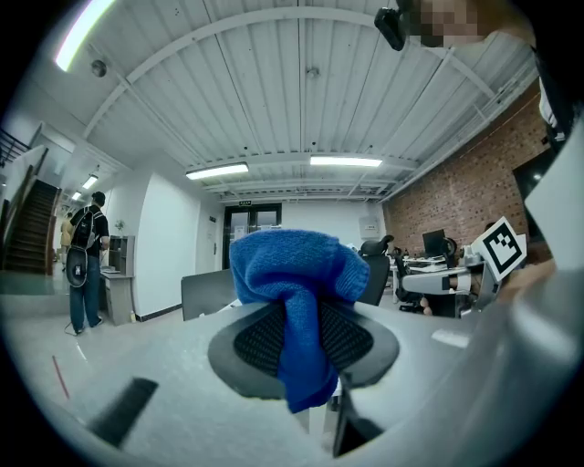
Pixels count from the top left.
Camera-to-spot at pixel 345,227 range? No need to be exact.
~13 ft

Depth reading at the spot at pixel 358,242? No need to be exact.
~13 ft

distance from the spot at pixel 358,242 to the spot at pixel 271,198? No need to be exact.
~9 ft

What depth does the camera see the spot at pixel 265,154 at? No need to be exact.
~8 ft

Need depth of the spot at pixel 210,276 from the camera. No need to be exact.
~2 ft

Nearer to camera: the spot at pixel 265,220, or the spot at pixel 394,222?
the spot at pixel 394,222

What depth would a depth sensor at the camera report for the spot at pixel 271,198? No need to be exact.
~13 ft

